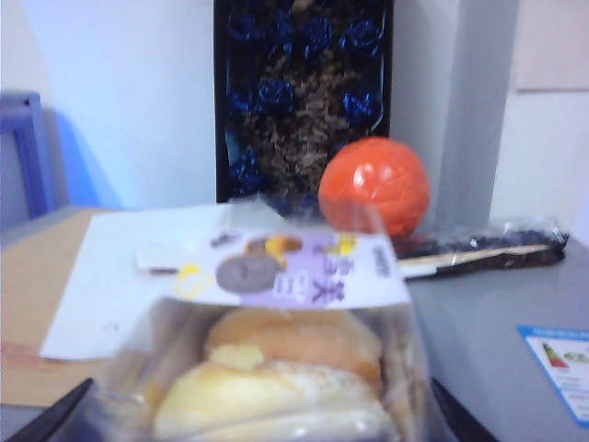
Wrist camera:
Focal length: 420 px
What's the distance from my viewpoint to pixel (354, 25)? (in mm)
517 mm
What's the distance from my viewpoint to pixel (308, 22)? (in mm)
531 mm
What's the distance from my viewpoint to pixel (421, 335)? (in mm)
195 mm
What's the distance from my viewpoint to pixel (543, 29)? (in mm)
418 mm
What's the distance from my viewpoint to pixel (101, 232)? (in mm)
311 mm
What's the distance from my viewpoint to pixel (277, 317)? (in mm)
99 mm
